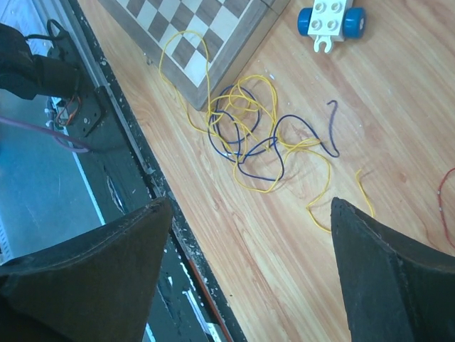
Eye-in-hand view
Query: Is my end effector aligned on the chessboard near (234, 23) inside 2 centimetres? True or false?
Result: false
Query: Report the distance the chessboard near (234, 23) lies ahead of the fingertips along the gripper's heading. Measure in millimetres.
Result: 262 millimetres in the pointing direction.
